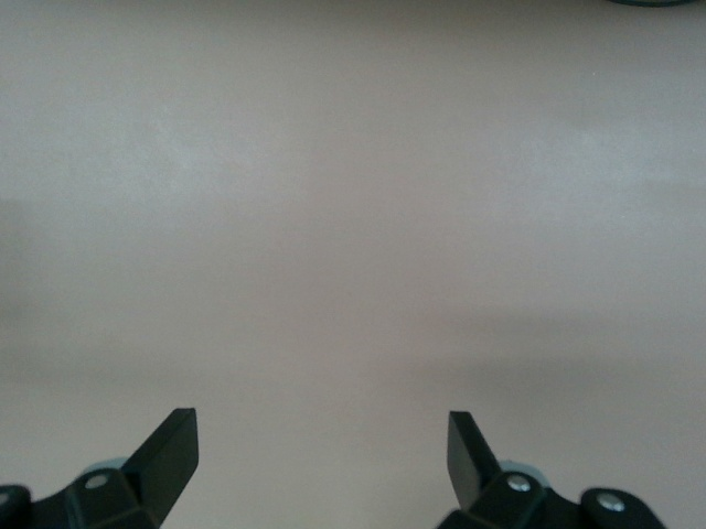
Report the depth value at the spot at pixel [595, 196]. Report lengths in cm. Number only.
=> 56.7
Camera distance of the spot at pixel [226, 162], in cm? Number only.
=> 55.9
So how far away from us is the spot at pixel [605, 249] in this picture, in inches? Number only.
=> 22.6
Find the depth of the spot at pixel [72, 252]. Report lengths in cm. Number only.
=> 56.9
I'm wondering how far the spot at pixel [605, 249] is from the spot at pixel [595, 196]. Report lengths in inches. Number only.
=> 2.9
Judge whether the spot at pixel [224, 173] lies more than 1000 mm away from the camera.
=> no
